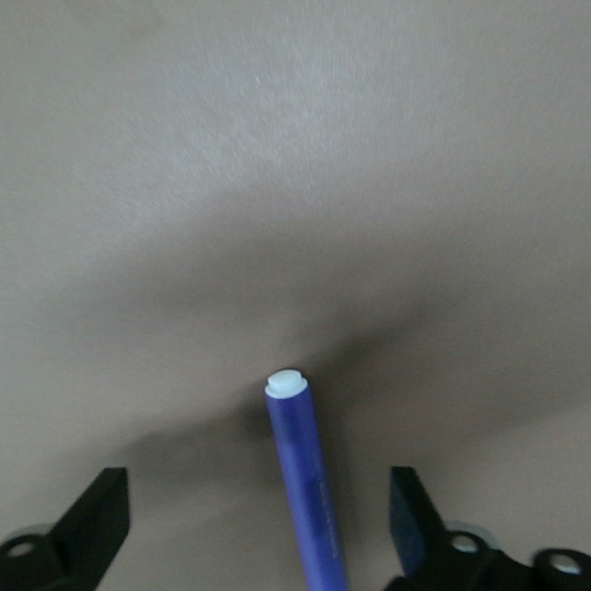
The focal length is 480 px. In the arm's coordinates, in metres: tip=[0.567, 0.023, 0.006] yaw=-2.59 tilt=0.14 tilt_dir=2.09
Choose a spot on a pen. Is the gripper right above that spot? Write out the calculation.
Pen: pixel (305, 493)
Spot straight below the gripper: (261, 460)
Offset right in the image ≈ 0.016 m
Offset up in the image ≈ -0.008 m
Image right, in the arm's axes = (cos(yaw), sin(yaw)) = (cos(-2.59), sin(-2.59)) = (-0.852, -0.524)
Image up, in the arm's axes = (-sin(yaw), cos(yaw)) = (0.524, -0.852)
Move = offset right * image right + offset up * image up = 0.016 * (-0.852, -0.524) + (-0.008) * (0.524, -0.852) = (-0.018, -0.002) m
New position = tip + move = (0.567, 0.023) + (-0.018, -0.002) = (0.549, 0.021) m
Distance to move = sqrt((-0.018)^2 + (-0.002)^2) = 0.018 m
Lined up (within 0.02 m)? 0.018 < 0.02, so yes
